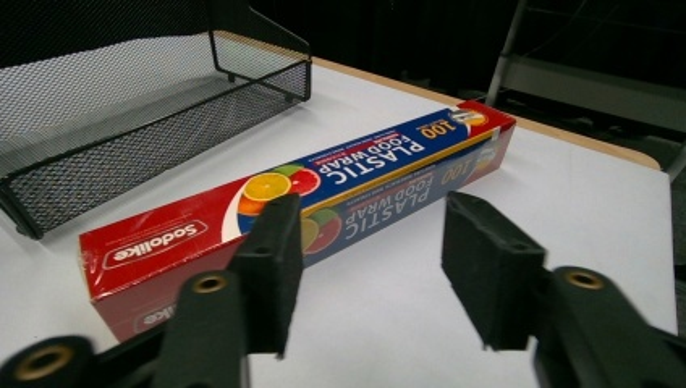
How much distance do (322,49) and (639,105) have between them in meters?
1.500

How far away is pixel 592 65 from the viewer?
1648 millimetres

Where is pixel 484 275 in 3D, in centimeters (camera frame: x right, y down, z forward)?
(3.2, 1.8, 7.9)

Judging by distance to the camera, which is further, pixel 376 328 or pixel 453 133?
pixel 453 133

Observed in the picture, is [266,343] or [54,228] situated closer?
[266,343]

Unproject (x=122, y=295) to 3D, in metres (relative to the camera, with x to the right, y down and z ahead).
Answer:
(-0.106, 0.049, 0.168)

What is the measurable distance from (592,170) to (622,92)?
5.309ft

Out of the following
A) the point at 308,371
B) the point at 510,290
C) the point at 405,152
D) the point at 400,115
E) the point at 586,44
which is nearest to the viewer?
the point at 510,290

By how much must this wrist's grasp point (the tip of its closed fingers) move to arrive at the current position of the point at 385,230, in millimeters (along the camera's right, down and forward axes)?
(26, 23, 172)

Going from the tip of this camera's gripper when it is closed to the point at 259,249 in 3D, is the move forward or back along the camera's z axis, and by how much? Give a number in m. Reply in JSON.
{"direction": "back", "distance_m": 0.038}

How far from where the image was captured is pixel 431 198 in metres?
0.306

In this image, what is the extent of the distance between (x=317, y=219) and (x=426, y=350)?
10.3 centimetres

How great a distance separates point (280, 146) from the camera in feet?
1.215

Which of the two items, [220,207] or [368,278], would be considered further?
[368,278]

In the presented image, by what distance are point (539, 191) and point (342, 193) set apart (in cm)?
21.4

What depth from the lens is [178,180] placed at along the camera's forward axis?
31.7cm

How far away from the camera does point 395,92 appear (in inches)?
19.46

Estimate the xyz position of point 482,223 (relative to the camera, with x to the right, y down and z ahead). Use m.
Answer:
(0.033, 0.007, 0.083)

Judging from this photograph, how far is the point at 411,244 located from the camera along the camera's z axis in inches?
10.78

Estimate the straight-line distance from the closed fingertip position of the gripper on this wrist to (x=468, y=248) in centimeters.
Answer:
3.5

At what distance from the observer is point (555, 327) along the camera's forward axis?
0.062 m

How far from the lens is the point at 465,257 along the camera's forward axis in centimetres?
8.9

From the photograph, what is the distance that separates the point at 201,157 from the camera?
346mm

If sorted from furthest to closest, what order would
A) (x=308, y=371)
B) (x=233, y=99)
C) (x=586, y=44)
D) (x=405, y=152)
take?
(x=586, y=44)
(x=233, y=99)
(x=405, y=152)
(x=308, y=371)

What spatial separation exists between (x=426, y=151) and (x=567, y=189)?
0.548 feet

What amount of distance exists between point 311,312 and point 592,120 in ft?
6.691

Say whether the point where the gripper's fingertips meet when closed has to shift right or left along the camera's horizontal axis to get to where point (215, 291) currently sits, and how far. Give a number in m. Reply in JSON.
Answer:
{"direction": "left", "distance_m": 0.032}
